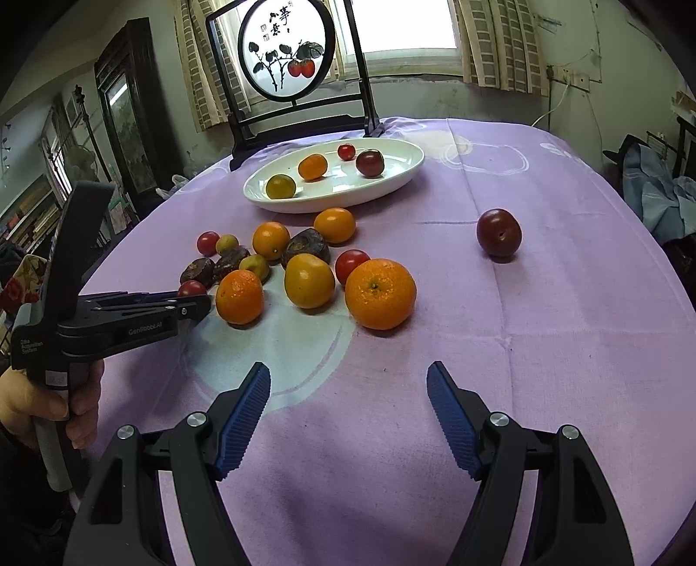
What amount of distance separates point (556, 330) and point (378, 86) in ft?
3.836

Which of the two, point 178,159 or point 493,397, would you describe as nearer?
point 493,397

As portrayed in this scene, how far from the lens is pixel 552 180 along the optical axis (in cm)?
27.3

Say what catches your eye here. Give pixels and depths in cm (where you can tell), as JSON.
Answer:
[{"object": "purple tablecloth", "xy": [544, 348], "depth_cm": 13.7}, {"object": "framed screen", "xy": [287, 65]}, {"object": "lone dark plum", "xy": [498, 232], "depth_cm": 18.5}]

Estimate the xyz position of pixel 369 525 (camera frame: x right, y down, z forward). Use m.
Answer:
(0.009, 0.110, 0.094)

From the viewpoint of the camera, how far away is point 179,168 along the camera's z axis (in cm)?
132.4

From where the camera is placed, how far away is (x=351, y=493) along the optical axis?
10.8 centimetres

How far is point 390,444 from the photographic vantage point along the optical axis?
12.3 cm

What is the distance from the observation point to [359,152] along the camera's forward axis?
41.0 centimetres

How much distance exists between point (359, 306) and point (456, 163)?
310 millimetres

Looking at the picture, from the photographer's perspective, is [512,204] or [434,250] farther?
[512,204]

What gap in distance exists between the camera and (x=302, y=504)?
4.17 inches

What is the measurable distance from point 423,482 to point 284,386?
3.95 inches

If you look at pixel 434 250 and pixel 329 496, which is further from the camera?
pixel 434 250

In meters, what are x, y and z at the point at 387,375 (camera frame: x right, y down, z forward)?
(0.023, 0.047, 0.153)

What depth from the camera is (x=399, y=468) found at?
113 millimetres

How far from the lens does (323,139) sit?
548 millimetres

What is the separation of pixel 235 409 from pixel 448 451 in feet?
0.340
